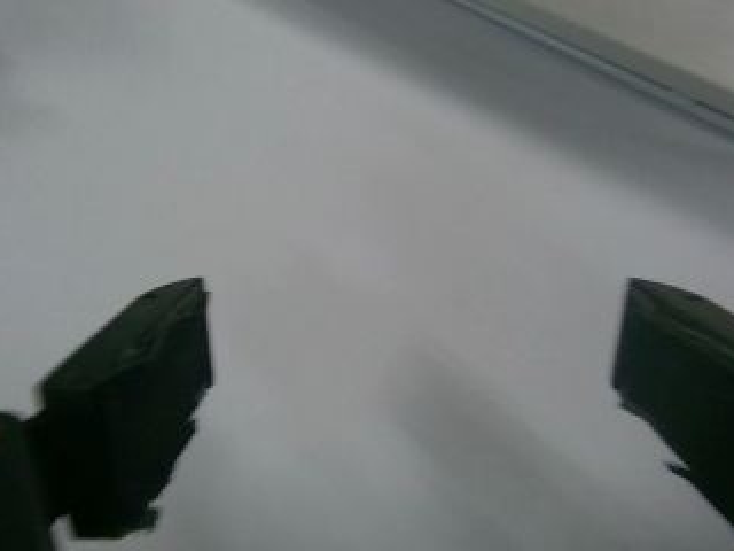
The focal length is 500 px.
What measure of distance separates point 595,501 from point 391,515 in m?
0.055

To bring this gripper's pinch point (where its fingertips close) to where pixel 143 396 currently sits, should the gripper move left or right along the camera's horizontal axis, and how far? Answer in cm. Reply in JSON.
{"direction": "left", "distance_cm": 4.0}

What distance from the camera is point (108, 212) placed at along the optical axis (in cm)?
19.5

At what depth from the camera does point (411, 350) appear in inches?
6.24

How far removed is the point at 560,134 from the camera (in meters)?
0.192

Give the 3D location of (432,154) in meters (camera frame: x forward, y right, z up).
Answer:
(0.193, 0.025, 0.047)

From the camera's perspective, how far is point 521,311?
161 millimetres

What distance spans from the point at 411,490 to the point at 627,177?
132mm

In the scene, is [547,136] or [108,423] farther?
[547,136]

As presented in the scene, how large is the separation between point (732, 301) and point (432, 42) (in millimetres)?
157

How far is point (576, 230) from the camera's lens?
0.566ft

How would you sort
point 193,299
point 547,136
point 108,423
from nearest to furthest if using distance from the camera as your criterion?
1. point 108,423
2. point 193,299
3. point 547,136

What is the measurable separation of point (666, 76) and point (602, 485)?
15.0cm

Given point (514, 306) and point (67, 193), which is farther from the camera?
point (67, 193)

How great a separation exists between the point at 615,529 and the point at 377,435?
68 millimetres

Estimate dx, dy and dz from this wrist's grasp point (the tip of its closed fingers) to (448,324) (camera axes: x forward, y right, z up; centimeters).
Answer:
(4.9, 1.7, -0.9)

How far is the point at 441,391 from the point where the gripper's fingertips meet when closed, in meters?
0.050

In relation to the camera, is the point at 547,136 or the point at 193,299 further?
the point at 547,136

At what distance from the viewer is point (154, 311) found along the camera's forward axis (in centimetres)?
8.1

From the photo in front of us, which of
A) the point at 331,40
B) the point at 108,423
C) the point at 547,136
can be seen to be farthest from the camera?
the point at 331,40

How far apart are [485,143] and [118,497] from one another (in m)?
0.171

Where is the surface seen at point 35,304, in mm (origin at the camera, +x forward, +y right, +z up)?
(179, -119, -10)

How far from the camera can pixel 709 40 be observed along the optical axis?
0.188m

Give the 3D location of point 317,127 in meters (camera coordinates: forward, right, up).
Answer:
(0.206, -0.020, 0.061)

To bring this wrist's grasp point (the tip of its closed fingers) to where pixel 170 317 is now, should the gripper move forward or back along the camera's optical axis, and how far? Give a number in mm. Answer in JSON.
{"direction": "back", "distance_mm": 33}

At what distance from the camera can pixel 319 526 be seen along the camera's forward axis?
0.137m

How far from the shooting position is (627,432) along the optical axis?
0.141 m
